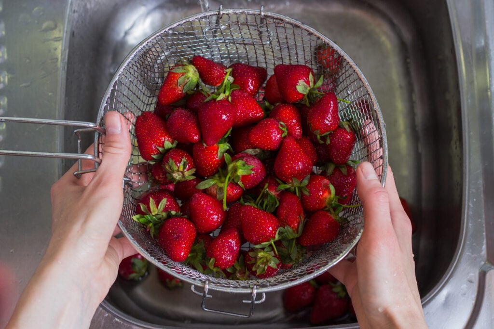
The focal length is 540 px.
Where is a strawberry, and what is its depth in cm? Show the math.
Pixel: (152, 136)
Edge pixels: (145, 111), (158, 158)
Size in pixels = sqrt((158 - 145)**2 + (158 - 111)**2) = 49 px
Actual size ~ 4.0 cm
Depth = focal length * actual size / size in pixels = 540 * 4.0 / 49 = 44.1 cm
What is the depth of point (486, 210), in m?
0.515
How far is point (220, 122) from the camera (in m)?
0.432
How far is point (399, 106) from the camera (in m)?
0.604
